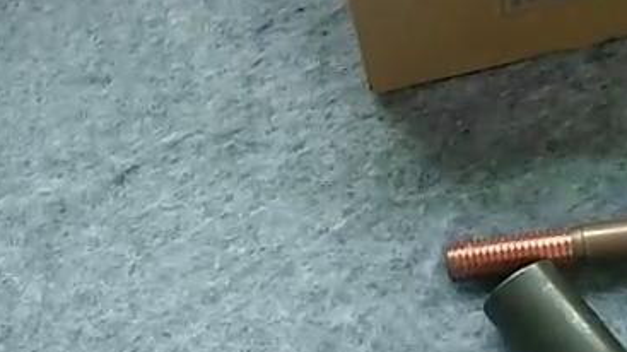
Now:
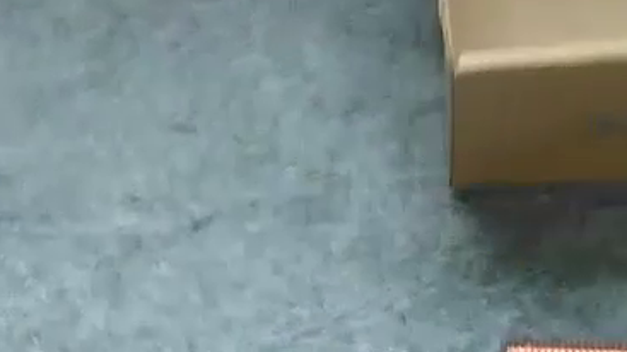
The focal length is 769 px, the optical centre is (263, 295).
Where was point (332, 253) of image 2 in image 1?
[261, 185]
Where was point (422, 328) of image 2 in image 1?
[362, 246]
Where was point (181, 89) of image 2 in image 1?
[86, 40]
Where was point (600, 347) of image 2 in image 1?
[542, 235]
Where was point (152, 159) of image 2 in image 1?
[67, 118]
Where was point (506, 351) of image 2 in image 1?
[447, 255]
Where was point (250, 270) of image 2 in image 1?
[181, 217]
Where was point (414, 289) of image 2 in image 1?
[348, 208]
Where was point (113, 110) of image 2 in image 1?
[20, 74]
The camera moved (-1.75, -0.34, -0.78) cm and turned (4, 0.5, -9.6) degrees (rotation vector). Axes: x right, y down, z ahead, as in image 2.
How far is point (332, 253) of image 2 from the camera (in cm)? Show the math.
Match in image 1: (261, 185)
Lens distortion: small
With the camera's turn undone = (261, 185) rotated by (-4, -0.5, 9.6) degrees = (268, 240)
Parallax in x = 268 - 332 = -64 px
Pixels from centre = 268 - 263 = 5 px
Depth = (focal length · move right - pixels from centre · move ahead) / parallax = (769 · (-1.75) - 5 · (-0.78)) / (-64) = (-1345.75 - (-3.9)) / (-64) = -1341.85 / (-64) = 21.0 cm
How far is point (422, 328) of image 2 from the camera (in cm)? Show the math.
Match in image 1: (362, 246)
Lens distortion: small
With the camera's turn undone = (362, 246) rotated by (-4, -0.5, 9.6) degrees = (357, 316)
Parallax in x = 357 - 422 = -65 px
Pixels from centre = 357 - 263 = 94 px
Depth = (focal length · move right - pixels from centre · move ahead) / parallax = (769 · (-1.75) - 94 · (-0.78)) / (-65) = (-1345.75 - (-73.32)) / (-65) = -1272.43 / (-65) = 19.6 cm
